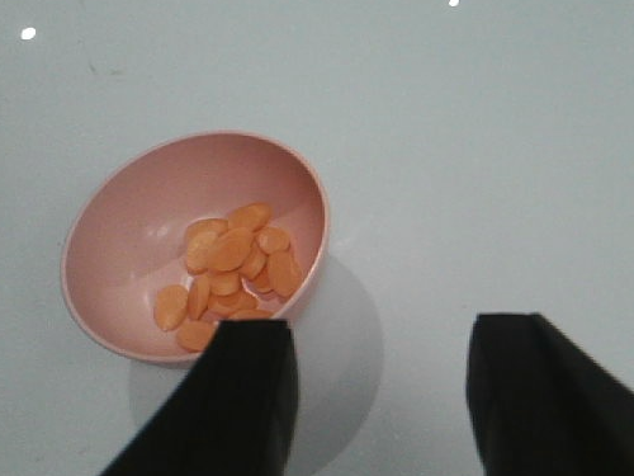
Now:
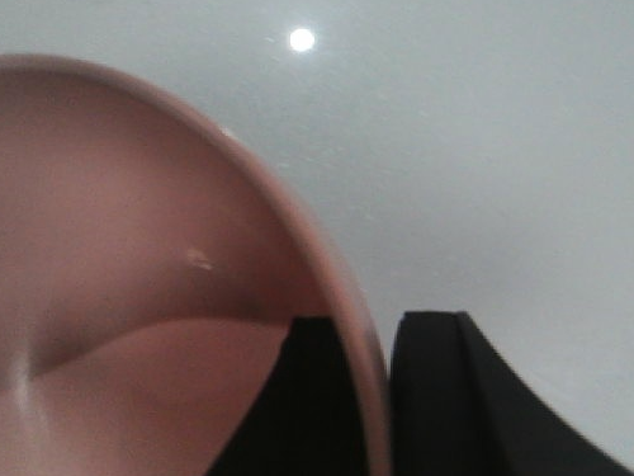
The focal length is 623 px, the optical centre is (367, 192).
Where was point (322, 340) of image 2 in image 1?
on the gripper
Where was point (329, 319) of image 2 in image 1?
on the gripper
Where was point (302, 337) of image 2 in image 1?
on the gripper
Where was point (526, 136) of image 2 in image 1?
[382, 121]
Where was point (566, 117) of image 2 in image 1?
[406, 111]
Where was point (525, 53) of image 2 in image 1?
[382, 82]
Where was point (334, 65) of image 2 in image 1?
[265, 94]
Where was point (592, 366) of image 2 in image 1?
[422, 233]
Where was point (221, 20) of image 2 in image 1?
[195, 77]
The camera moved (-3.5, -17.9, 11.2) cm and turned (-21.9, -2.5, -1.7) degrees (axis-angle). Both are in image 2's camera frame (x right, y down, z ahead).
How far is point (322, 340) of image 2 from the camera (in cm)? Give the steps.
In image 1: it moves with the camera, so can't triangulate
Depth by eye: about 10.2 cm
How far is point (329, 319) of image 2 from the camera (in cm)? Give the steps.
In image 1: it moves with the camera, so can't triangulate
Depth by eye: about 11.2 cm
